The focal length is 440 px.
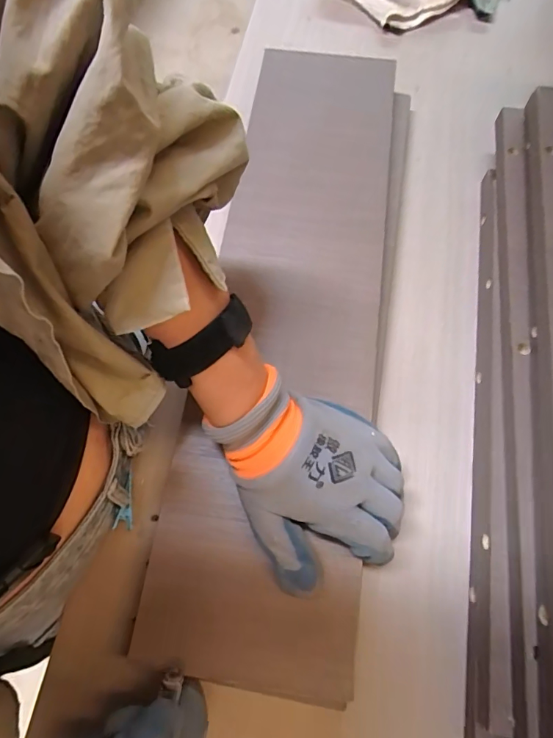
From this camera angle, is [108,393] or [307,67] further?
[307,67]

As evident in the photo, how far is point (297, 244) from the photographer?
0.41m

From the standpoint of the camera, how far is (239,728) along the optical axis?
0.30 metres

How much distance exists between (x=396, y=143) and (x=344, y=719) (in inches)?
20.34

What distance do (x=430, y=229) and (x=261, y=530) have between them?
1.078ft

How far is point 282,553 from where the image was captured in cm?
28.9

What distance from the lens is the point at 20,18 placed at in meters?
0.15

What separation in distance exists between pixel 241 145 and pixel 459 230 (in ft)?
0.95

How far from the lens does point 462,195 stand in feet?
1.52

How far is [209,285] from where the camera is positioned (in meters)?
0.25

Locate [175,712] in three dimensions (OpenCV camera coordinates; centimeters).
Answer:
(-6.1, 20.7, 26.5)

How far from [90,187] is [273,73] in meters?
0.43

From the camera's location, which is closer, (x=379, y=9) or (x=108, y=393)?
(x=108, y=393)

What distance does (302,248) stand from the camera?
0.40 metres

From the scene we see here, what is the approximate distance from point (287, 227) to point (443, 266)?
162 millimetres

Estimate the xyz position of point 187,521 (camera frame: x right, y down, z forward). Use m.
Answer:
(-0.065, 0.112, 0.323)

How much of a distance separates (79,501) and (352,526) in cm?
17.8

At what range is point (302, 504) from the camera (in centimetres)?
29.0

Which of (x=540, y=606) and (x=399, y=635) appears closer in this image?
(x=540, y=606)

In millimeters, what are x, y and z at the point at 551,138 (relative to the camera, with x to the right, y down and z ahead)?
(234, -197, 374)

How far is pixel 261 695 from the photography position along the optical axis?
1.002 feet

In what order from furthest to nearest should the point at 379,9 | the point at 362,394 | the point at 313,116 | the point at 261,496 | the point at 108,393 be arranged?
the point at 379,9, the point at 313,116, the point at 362,394, the point at 261,496, the point at 108,393

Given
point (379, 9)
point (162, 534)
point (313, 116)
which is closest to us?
point (162, 534)
